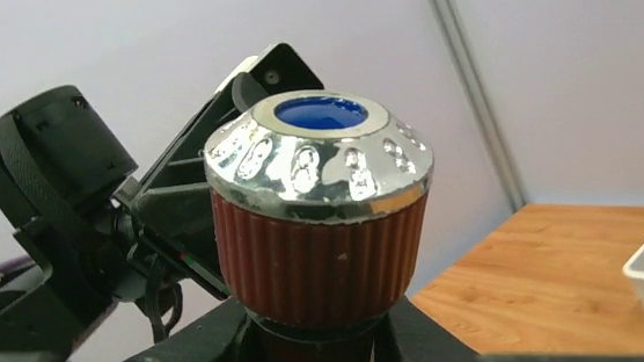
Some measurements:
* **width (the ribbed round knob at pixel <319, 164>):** 3 cm
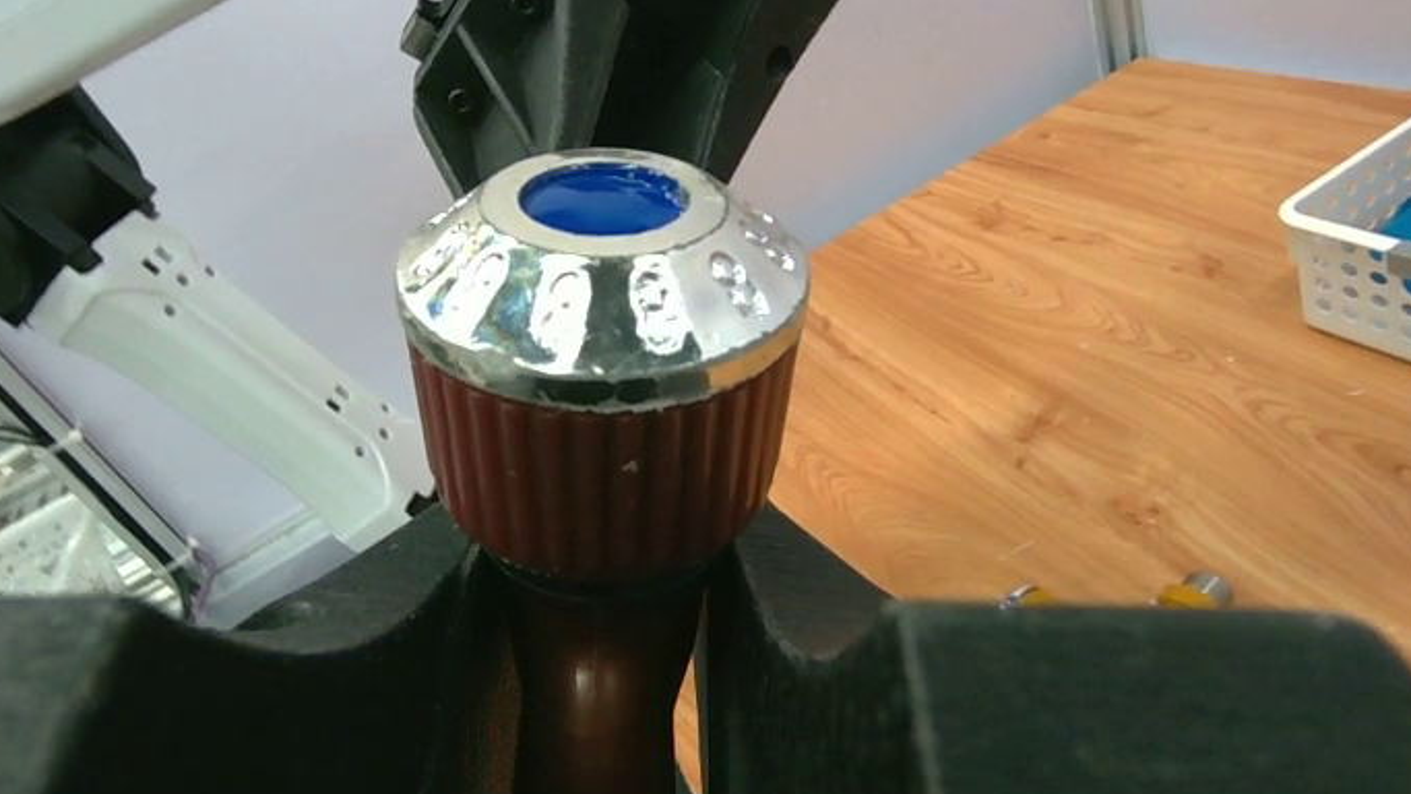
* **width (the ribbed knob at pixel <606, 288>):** 3 cm
